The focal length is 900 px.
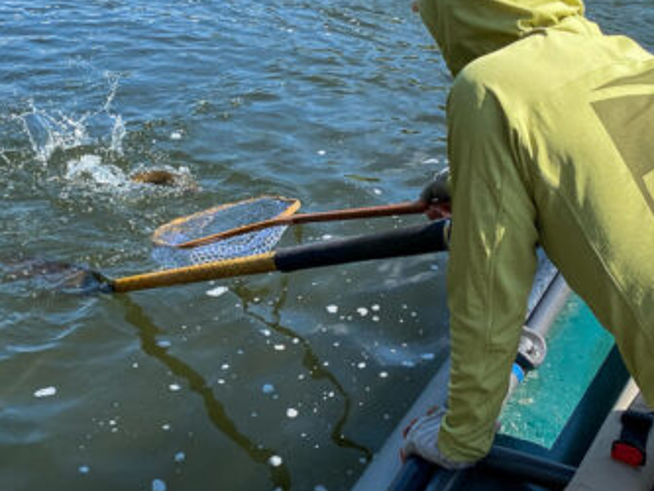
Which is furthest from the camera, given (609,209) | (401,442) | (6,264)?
(6,264)

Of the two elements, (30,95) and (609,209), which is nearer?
(609,209)

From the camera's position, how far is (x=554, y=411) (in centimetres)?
307

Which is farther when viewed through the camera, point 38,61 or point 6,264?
point 38,61

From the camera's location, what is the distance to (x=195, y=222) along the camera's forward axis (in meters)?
5.59

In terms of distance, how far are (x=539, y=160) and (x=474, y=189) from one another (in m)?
0.17

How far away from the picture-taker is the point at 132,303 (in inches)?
199

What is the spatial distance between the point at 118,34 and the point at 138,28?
0.27 meters

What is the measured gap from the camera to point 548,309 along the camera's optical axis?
138 inches

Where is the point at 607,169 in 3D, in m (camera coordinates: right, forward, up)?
(0.59, 1.92, 0.16)

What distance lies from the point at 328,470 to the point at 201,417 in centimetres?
69

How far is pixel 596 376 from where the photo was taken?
3257 mm

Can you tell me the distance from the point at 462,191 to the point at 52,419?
9.36ft

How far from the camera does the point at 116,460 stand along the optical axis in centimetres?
403

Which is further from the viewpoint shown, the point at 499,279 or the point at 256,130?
the point at 256,130

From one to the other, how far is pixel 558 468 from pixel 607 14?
27.4 feet

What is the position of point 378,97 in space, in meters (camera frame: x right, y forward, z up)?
(0.43, 7.70, 1.28)

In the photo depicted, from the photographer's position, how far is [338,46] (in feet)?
29.1

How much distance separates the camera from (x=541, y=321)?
135 inches

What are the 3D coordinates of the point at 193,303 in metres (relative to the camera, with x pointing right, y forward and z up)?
(-0.76, 5.09, -0.32)

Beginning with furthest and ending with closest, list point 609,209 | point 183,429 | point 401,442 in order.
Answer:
point 183,429 > point 401,442 > point 609,209

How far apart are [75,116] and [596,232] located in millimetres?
5995

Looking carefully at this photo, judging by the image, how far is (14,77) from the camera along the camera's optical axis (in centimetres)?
798
